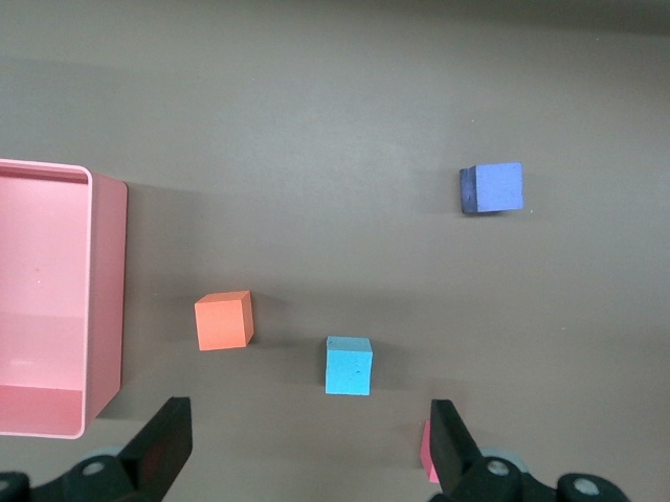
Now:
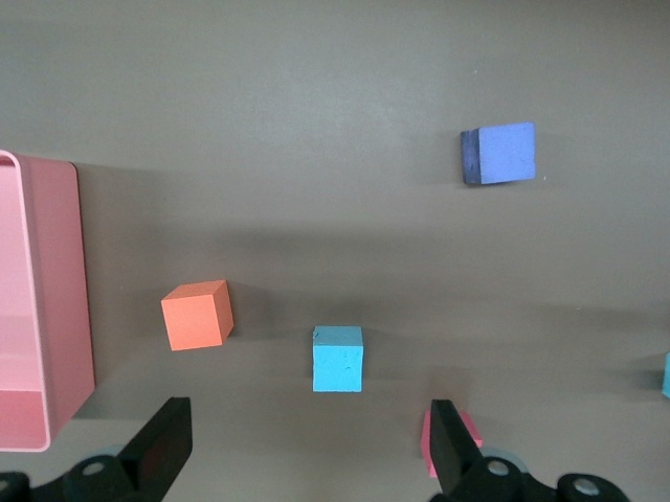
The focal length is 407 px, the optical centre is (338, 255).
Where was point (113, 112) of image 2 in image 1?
[164, 140]
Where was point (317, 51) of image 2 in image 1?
[341, 99]
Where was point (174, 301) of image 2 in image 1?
[205, 305]
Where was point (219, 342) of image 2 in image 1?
[243, 344]
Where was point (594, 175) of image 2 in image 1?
[573, 210]
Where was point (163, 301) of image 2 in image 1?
[196, 304]
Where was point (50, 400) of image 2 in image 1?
[89, 391]
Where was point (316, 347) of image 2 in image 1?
[330, 352]
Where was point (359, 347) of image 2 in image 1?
[369, 353]
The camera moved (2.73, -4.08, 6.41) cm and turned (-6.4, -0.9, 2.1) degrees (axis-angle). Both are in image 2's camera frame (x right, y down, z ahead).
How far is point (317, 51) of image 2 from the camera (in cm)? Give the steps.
Same point in image 1: (341, 99)
Lens distortion: small
With the camera's turn undone = (341, 99) rotated by (6.4, 0.9, -2.1) degrees = (341, 44)
Disparity in x = 341 - 317 = 24 px
Pixels from centre = 341 - 338 = 3 px
Depth = (focal length * move right - pixels from centre * move ahead) / disparity = (407 * 2.73 - 3 * 6.41) / 24 = (1111.11 - 19.23) / 24 = 1091.88 / 24 = 45.5 cm
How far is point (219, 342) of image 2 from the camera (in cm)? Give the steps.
Same point in image 1: (243, 344)
Lens distortion: small
With the camera's turn undone = (243, 344) rotated by (6.4, 0.9, -2.1) degrees = (254, 300)
Disparity in y = 300 - 342 = -42 px
Pixels from centre = 300 - 255 = 45 px
Depth = (focal length * move down - pixels from centre * move ahead) / disparity = (407 * (-4.08) - 45 * 6.41) / (-42) = (-1660.56 - 288.45) / (-42) = -1949.01 / (-42) = 46.4 cm
